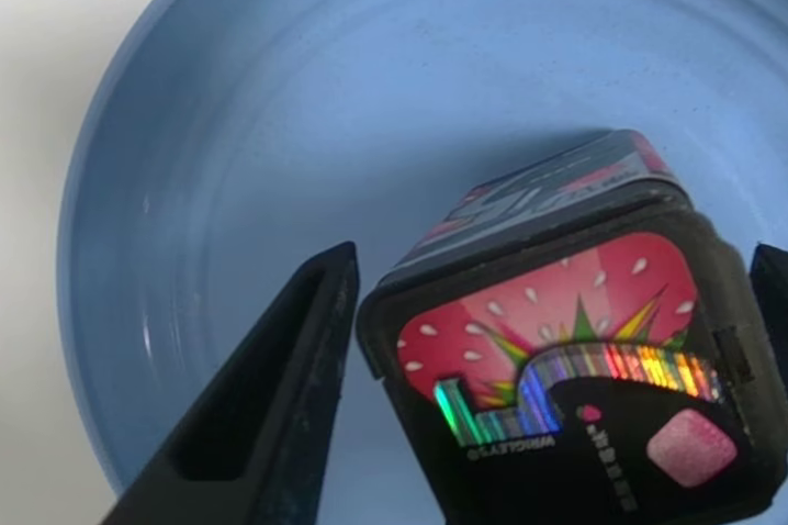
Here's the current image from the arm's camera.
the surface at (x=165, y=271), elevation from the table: 2 cm
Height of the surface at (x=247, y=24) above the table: 2 cm
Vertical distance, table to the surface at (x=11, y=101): 0 cm
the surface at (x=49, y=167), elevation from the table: 0 cm
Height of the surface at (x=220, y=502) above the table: 11 cm
